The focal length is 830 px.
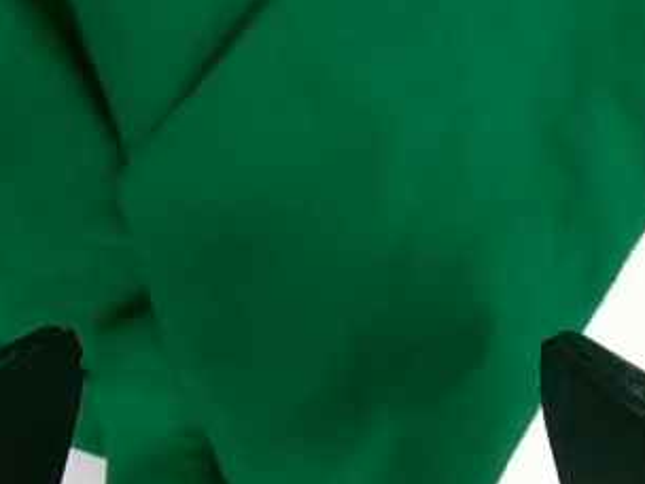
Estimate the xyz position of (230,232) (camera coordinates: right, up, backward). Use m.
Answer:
(-0.017, 0.002, -0.157)

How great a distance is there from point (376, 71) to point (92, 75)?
5.1 centimetres

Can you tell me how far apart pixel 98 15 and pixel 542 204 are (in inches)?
3.69

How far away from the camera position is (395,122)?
15.6 centimetres

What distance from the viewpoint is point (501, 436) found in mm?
183

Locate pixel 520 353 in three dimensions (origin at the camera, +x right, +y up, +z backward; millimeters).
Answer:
(43, -24, -181)

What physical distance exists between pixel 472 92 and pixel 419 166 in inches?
0.68

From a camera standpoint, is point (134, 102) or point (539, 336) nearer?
point (134, 102)

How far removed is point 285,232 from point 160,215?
24 millimetres

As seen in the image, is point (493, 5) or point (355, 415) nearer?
point (493, 5)

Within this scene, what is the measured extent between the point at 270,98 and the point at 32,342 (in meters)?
0.058

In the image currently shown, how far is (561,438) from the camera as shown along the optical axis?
0.439 feet

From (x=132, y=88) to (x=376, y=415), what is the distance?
8.4 cm

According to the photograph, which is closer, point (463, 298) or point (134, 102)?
point (134, 102)

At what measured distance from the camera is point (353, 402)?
176mm

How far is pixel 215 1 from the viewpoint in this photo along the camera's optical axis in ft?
0.470

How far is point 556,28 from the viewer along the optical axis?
157 mm

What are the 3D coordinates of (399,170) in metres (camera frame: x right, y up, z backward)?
(0.015, 0.014, -0.160)

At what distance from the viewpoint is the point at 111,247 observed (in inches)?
6.40

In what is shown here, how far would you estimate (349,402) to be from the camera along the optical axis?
0.577 feet

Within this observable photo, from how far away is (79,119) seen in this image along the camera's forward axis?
0.490ft
